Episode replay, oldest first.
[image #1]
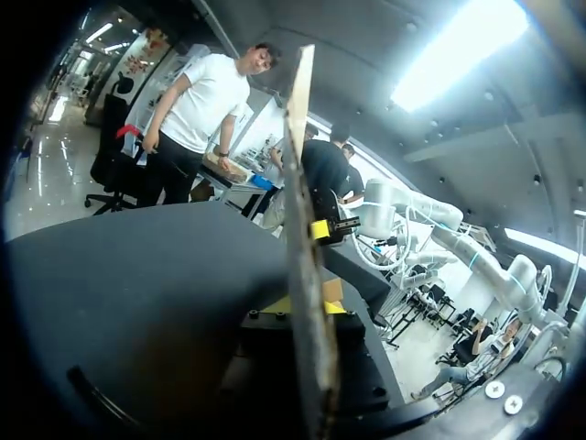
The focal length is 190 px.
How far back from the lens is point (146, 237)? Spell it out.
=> twenty-eight centimetres
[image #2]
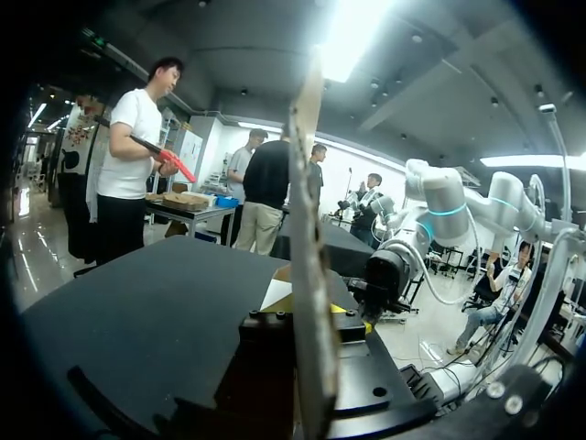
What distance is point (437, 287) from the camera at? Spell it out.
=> two hundred ninety-eight centimetres
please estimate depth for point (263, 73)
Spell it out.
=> two hundred eighty centimetres
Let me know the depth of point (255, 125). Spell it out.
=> four hundred sixteen centimetres
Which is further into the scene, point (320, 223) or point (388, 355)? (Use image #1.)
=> point (388, 355)
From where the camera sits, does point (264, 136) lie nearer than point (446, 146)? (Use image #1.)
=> no
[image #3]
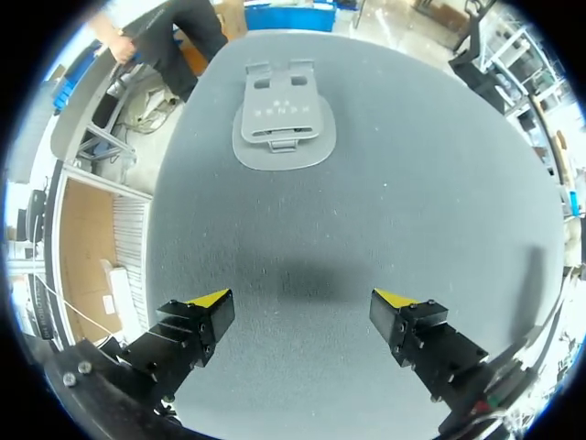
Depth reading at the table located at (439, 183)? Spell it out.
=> fifteen centimetres
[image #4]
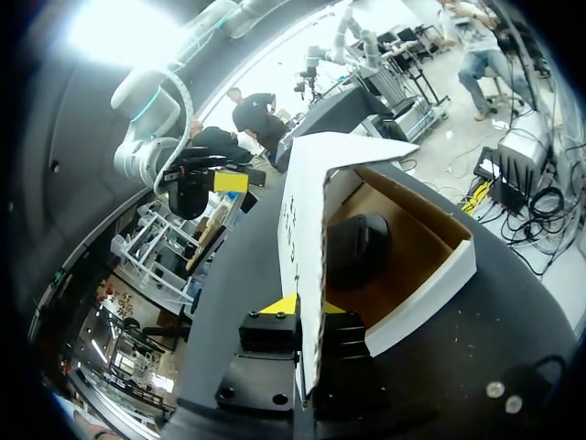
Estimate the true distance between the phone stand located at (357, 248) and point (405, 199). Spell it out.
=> seven centimetres
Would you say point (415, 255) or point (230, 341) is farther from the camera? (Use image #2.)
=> point (415, 255)
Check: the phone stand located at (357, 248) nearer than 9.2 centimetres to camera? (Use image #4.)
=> no
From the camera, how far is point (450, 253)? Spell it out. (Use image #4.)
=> twelve centimetres
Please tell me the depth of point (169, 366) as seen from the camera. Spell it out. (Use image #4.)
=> two hundred sixty-one centimetres
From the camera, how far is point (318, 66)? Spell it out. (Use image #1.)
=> two hundred eighty-one centimetres
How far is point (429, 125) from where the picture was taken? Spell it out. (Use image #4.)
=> one hundred twenty-five centimetres
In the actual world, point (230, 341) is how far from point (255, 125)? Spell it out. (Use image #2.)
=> four hundred eighty-two centimetres
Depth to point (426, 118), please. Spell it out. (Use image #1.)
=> two hundred forty-six centimetres
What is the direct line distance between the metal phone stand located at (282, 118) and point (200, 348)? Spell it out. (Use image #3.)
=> fifteen centimetres
